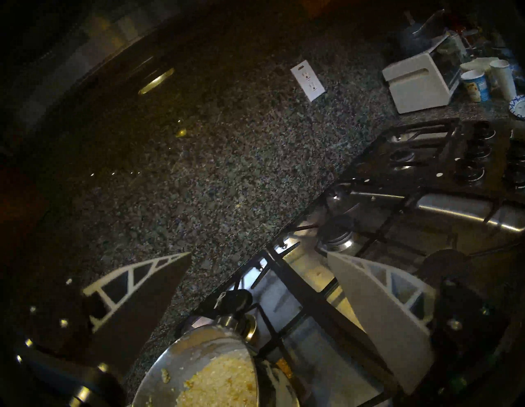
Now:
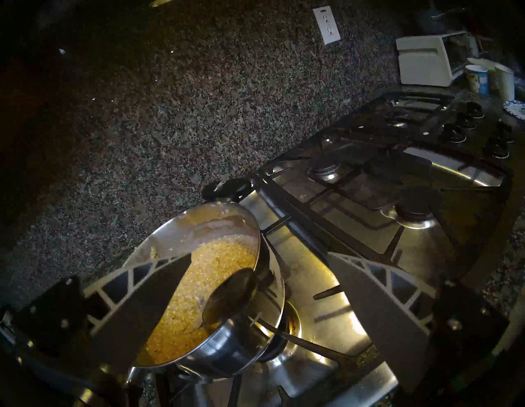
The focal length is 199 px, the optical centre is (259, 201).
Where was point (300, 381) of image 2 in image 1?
out of view
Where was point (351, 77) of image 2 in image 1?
[345, 125]
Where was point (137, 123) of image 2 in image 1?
[140, 223]
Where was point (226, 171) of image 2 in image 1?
[237, 250]
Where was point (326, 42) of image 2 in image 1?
[311, 99]
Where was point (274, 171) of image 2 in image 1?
[284, 245]
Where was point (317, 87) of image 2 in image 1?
[312, 146]
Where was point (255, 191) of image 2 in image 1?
[267, 273]
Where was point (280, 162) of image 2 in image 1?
[288, 233]
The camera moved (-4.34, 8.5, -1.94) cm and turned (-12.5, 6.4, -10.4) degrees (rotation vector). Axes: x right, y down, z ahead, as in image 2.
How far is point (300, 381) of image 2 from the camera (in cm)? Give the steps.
In image 1: out of view, so can't triangulate
Estimated depth ~ 19.3 cm
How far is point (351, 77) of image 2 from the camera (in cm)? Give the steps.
In image 1: (345, 125)
Lens distortion: too large to triangulate
Estimated depth ~ 61.9 cm
